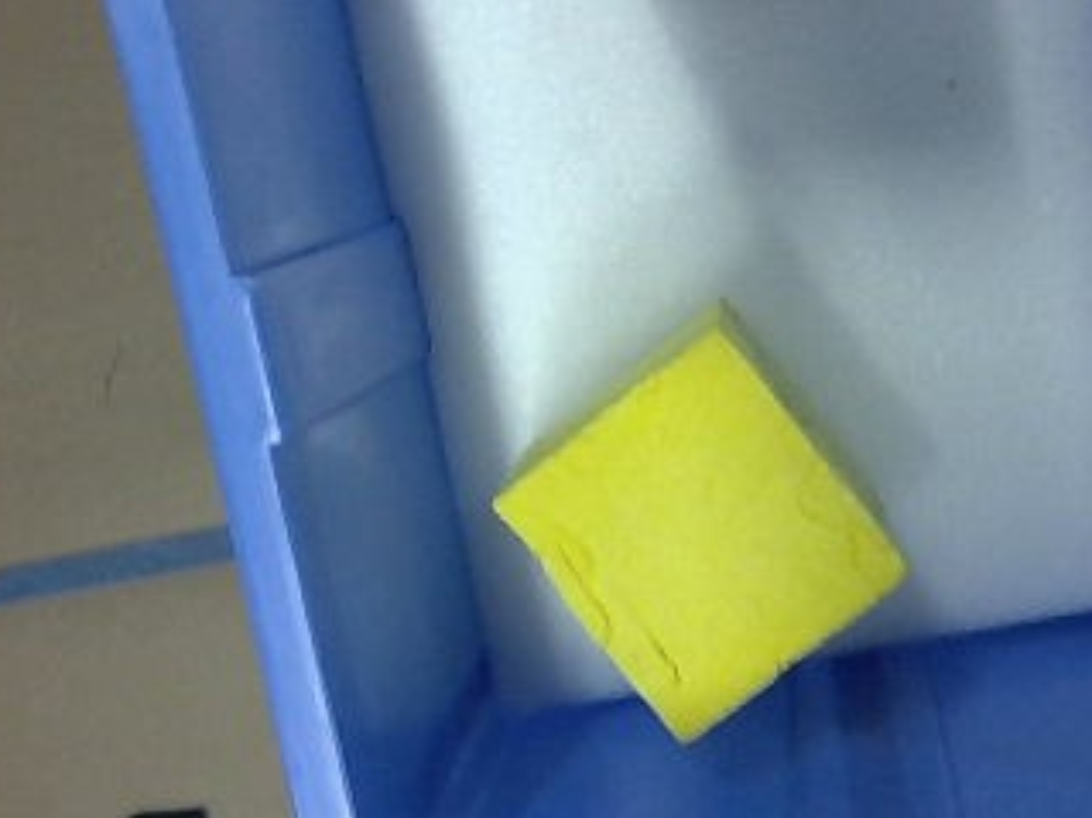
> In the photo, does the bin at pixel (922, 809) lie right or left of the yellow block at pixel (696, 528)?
Right.
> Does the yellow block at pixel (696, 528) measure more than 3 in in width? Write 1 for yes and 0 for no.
0
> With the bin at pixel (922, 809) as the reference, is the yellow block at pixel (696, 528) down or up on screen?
Up.
